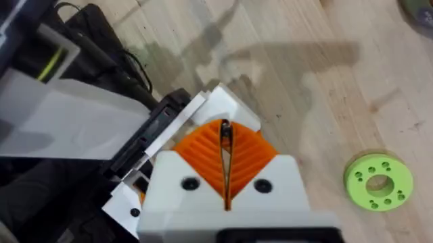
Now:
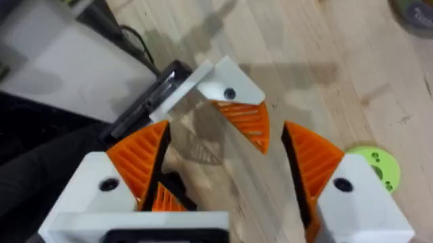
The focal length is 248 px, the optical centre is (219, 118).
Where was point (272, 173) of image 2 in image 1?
hidden
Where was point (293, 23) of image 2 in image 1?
[294, 30]
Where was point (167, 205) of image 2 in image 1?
hidden
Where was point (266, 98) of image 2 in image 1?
[269, 108]
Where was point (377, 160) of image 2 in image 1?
[388, 169]
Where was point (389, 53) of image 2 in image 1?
[399, 57]
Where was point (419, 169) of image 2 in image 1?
out of view
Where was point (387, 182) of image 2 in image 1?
[399, 191]
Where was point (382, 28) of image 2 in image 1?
[391, 30]
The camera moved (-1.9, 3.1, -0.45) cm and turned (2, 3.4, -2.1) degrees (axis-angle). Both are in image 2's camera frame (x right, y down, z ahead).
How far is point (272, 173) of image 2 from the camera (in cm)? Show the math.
Same point in image 1: hidden, so can't triangulate
Depth ≈ 42.0 cm
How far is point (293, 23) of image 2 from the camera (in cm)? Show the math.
Same point in image 1: (294, 30)
Lens distortion: small
Corrected for the turn = (294, 30) rotated by (-2, -3.4, 2.1) degrees = (280, 43)
Parallax in y = 43 - 23 = 20 px
Pixels from centre = 43 - 118 = -75 px
Depth = (focal length × move down - pixels from centre × move ahead) / parallax = (248 × 3.1 - (-75) × (-0.45)) / 20 = (768.8 - 33.75) / 20 = 735.05 / 20 = 36.8 cm
